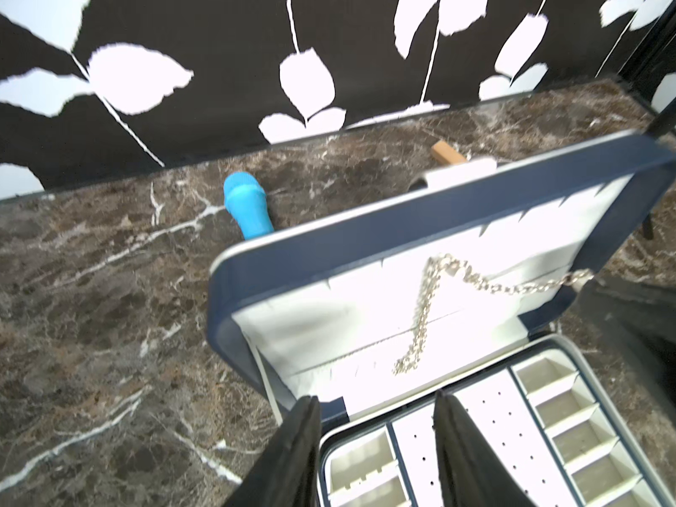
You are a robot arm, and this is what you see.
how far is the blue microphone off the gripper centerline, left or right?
0.159 metres to the left.
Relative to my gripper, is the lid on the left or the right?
Left.
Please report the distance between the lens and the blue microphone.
0.342 metres.
